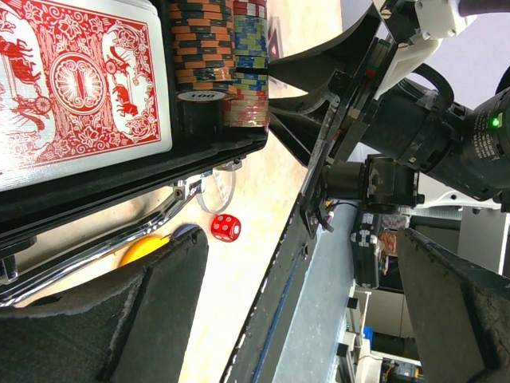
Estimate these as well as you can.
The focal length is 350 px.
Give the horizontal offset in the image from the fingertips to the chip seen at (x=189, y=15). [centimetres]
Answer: left 6 centimetres
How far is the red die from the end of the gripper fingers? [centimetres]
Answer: 14 centimetres
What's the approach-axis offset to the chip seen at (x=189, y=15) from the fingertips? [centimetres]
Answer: 9 centimetres
